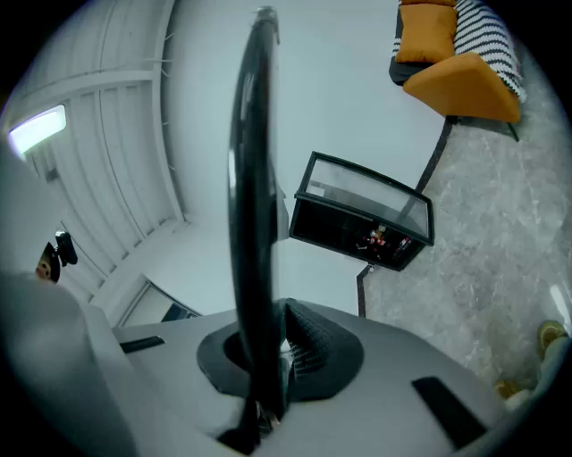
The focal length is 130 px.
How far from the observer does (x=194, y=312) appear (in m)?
1.07

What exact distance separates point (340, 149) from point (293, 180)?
1.514ft

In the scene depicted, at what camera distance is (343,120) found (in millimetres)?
746

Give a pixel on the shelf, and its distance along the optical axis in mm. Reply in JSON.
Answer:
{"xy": [357, 227], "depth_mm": 1146}

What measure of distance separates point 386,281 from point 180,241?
8.394ft

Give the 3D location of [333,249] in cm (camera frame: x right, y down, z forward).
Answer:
(37.2, 14.9, 101.0)

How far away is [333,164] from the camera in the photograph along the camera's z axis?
0.87 metres

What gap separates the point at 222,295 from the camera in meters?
1.22

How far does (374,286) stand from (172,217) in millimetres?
2914

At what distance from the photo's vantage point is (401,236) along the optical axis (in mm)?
894

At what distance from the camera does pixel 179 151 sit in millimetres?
1236

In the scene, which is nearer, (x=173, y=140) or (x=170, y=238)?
(x=173, y=140)

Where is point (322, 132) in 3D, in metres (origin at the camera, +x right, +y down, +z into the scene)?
(0.265, -0.715, 0.842)

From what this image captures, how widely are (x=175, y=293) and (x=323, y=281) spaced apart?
1.67 meters

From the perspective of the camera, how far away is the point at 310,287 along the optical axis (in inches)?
57.09

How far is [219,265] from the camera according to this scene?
1466 mm

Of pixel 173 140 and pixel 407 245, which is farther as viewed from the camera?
pixel 173 140
